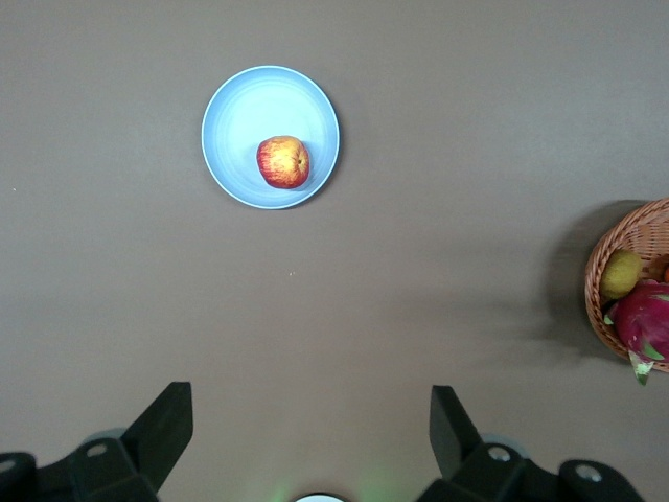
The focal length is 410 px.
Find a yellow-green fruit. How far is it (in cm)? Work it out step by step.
Location: (621, 274)
Edges: (609, 297), (632, 252)
Apparent size = sqrt((632 - 609)^2 + (297 - 252)^2) = 51 px
True size ≈ 6.8 cm
Depth = focal length * true size / apparent size = 410 * 6.8 / 51 = 54.7 cm
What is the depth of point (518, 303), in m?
0.627
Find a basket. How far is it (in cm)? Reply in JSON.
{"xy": [642, 232], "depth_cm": 57.1}
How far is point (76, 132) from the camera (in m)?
0.612
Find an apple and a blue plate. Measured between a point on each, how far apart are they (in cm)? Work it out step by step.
Apple: at (282, 156), depth ≈ 53.5 cm
Blue plate: at (266, 101), depth ≈ 58.7 cm
Gap across the image ≈ 9.8 cm
Depth gap = 58.7 - 53.5 = 5.2 cm
Total distance = sqrt(gap across the image^2 + depth gap^2) = sqrt(9.8^2 + 5.2^2) = 11.1 cm
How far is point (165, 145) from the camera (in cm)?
61.0
